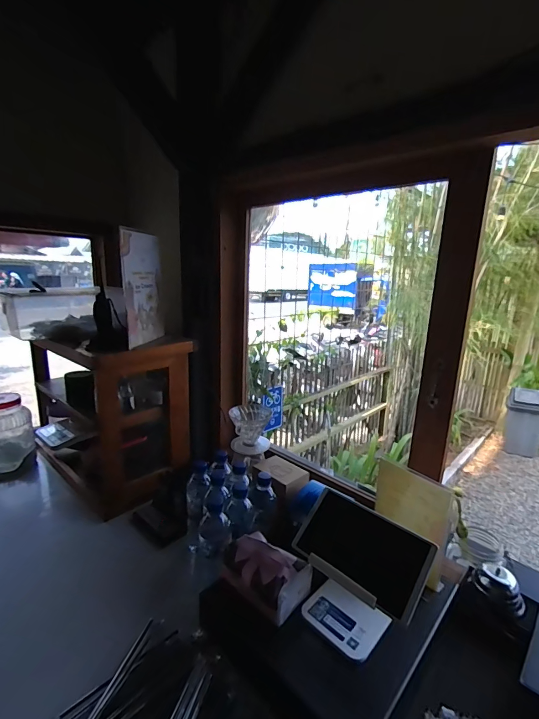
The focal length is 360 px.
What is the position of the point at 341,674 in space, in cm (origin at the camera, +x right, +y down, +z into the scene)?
(11.0, 48.3, 54.6)

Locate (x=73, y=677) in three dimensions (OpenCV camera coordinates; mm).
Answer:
(-357, 578, 647)

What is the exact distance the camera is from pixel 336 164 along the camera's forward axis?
2.829 feet

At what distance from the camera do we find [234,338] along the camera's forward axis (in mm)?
1172

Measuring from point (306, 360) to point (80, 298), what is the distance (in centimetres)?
184.2

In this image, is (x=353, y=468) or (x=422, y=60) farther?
(x=353, y=468)

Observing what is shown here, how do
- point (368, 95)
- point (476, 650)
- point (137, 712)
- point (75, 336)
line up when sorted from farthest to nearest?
point (75, 336) → point (368, 95) → point (476, 650) → point (137, 712)

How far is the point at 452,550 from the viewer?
0.862m

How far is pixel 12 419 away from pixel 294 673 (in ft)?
3.357

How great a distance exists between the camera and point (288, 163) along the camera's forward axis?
36.32 inches

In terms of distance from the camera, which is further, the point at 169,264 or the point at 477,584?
the point at 169,264

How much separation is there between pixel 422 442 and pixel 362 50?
824mm

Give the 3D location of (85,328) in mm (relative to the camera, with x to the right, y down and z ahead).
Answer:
(-555, -94, 1069)

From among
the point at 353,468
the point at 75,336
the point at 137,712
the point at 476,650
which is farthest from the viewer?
the point at 353,468

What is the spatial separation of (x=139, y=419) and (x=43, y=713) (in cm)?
58.7

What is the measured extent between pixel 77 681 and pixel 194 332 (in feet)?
2.764

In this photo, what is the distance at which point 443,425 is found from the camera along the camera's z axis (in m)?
0.776

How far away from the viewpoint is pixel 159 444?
3.516ft

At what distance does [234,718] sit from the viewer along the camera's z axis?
19.95 inches

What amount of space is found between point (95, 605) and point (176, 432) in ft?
1.488

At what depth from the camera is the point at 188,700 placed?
1.680ft

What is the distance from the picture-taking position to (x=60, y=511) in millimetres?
1000

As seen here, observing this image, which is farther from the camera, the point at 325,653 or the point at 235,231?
the point at 235,231
